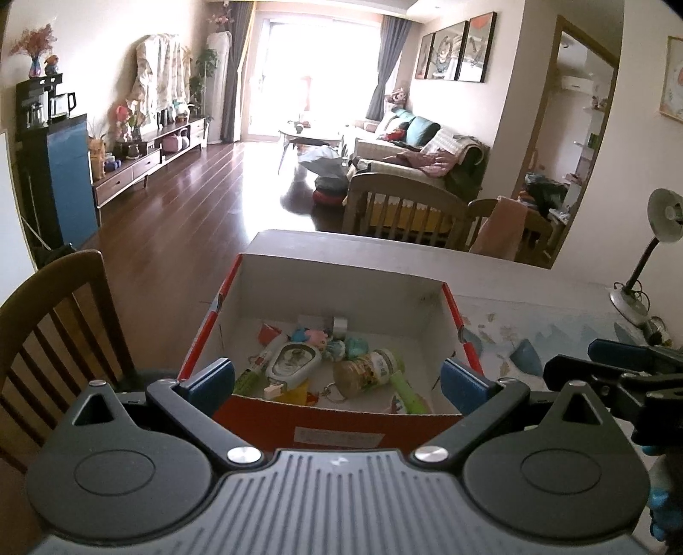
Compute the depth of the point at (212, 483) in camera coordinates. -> 0.05 m
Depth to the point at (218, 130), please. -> 4.16 m
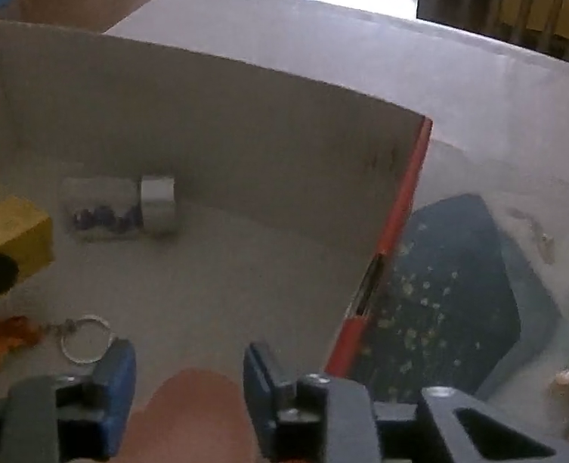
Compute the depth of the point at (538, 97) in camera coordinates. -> 0.46 m
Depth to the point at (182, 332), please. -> 0.29 m
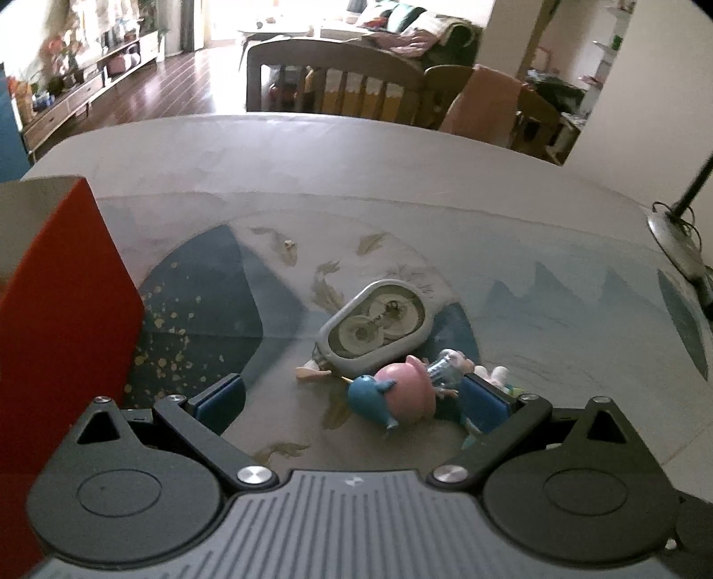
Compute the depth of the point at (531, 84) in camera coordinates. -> 2.44 m
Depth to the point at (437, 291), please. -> 0.25 m
